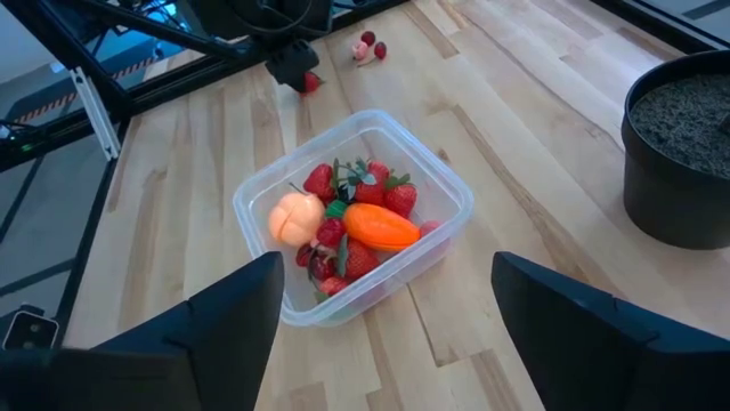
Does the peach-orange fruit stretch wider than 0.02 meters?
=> Yes.
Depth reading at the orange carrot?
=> 0.318 meters.
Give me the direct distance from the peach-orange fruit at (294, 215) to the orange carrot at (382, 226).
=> 0.083 meters.
